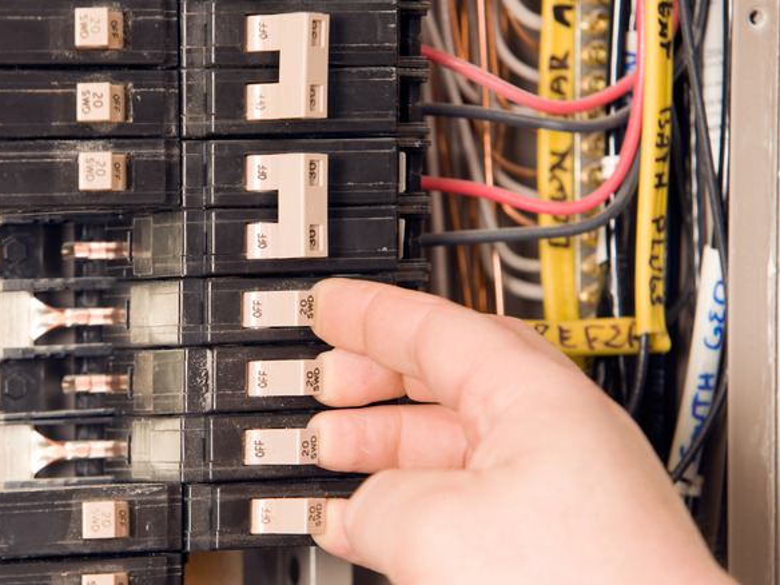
[request] If I'm looking through this camera, how far away is the point at x=522, y=7 (metres)?
[reply] I'd estimate 0.549 metres.
[request] camera to the point at x=334, y=293 distance pls
In metres, please.
[reply] It's 0.471 metres away.
[request] Checking: how far is the yellow wire label tag seen at x=599, y=335 from my camera right now (metres)?
[reply] About 0.530 metres from the camera.
[request] Estimate how far from the lens the point at x=749, y=444 is. In metres, please.
[reply] About 0.501 metres.
[request] The point at x=106, y=123 — depth (metres)?
[reply] The camera is 0.471 metres from the point at x=106, y=123.
